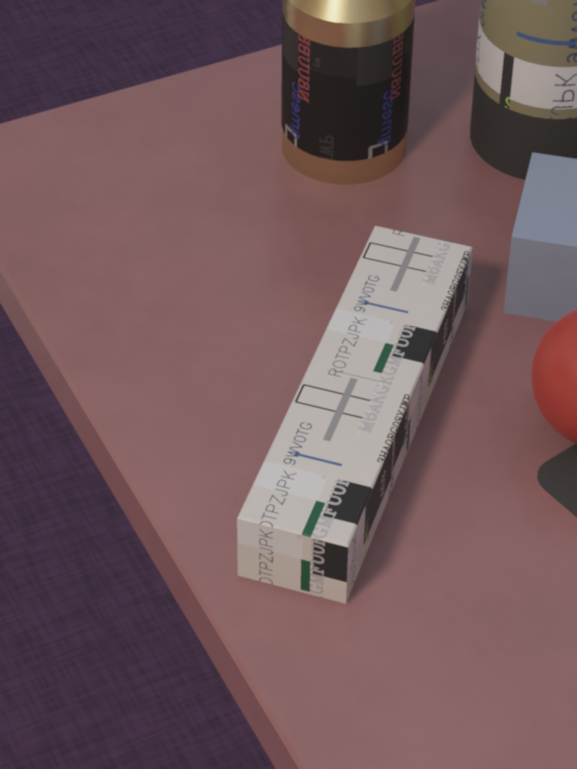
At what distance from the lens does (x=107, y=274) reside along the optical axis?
1014 millimetres

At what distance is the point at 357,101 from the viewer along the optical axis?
1028 mm

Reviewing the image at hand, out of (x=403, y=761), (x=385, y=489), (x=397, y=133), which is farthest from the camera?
(x=397, y=133)

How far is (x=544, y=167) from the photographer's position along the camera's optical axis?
1.000 m

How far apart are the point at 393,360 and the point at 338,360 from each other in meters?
0.024

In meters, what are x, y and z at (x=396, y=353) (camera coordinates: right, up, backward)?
(0.047, 0.014, -0.923)

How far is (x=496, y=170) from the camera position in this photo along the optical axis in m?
1.073

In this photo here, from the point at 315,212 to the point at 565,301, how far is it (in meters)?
0.140

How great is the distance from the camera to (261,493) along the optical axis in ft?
2.829

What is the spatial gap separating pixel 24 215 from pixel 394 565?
0.937 feet

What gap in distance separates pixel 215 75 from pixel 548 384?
31.6 centimetres

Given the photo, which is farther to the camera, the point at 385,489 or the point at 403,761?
the point at 385,489

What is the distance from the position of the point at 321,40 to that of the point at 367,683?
12.92 inches

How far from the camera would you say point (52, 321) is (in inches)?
38.96

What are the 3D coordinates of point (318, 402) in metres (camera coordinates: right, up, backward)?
(0.013, -0.008, -0.900)

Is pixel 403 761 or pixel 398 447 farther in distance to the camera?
pixel 398 447

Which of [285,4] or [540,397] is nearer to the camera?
[540,397]

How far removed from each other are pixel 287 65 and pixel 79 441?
3.396 feet

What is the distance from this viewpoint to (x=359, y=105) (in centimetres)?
103.0

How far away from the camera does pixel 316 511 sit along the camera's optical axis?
855 millimetres

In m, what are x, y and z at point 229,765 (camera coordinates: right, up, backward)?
(-0.049, -0.317, -1.762)

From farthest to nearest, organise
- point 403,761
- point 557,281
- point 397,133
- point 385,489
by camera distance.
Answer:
point 397,133, point 557,281, point 385,489, point 403,761

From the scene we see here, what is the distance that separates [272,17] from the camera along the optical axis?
8.329ft
